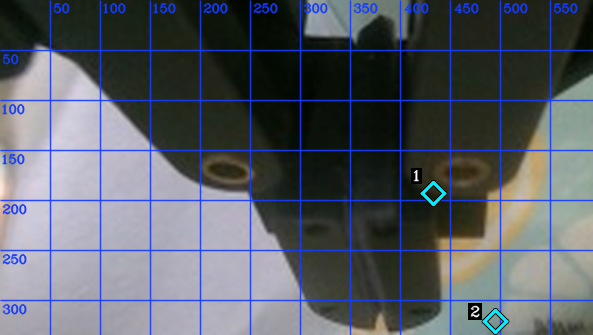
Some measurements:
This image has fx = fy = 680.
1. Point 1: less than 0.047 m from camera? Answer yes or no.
no
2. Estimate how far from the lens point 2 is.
It's about 0.134 m away.
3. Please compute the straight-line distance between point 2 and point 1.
About 0.058 m apart.
